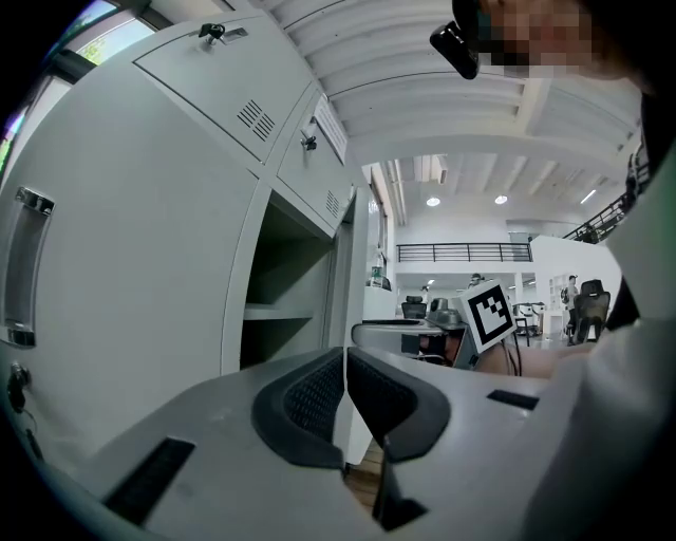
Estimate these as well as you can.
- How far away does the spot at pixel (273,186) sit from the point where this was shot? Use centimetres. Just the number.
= 24.7
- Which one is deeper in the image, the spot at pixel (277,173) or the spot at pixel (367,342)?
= spot at pixel (277,173)
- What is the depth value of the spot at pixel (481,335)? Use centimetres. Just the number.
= 12.7
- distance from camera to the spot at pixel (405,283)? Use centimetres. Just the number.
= 625.2
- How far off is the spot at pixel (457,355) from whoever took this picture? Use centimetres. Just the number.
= 12.9
